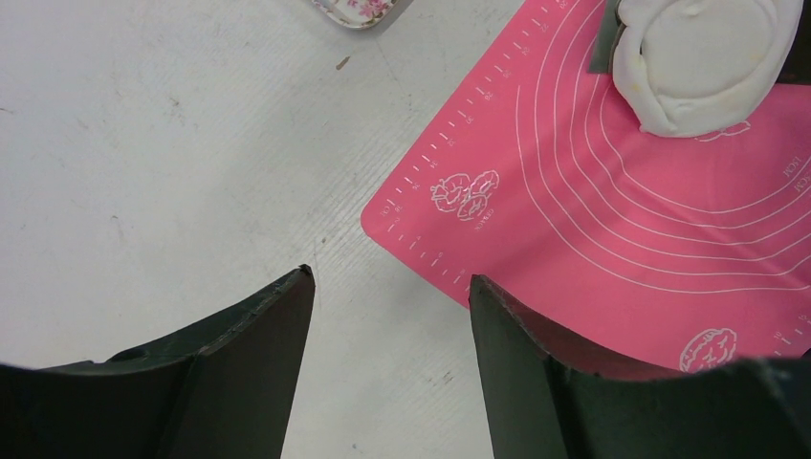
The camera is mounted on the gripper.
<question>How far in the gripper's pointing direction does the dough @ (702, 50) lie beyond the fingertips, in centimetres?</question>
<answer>15.2 cm in the pointing direction.</answer>
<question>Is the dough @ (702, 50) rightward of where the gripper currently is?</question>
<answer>yep</answer>
